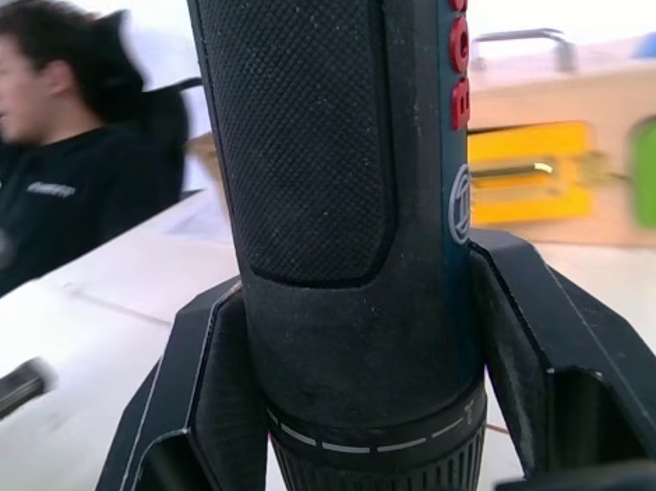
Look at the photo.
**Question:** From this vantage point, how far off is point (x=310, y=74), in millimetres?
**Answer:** 60 millimetres

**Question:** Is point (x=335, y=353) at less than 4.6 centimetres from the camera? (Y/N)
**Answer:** N

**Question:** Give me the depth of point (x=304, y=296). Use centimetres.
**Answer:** 7.0 centimetres

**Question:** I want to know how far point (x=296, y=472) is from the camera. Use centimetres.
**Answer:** 8.5 centimetres

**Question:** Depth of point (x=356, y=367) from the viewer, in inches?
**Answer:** 2.8 inches

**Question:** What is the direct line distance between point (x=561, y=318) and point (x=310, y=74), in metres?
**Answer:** 0.040 metres

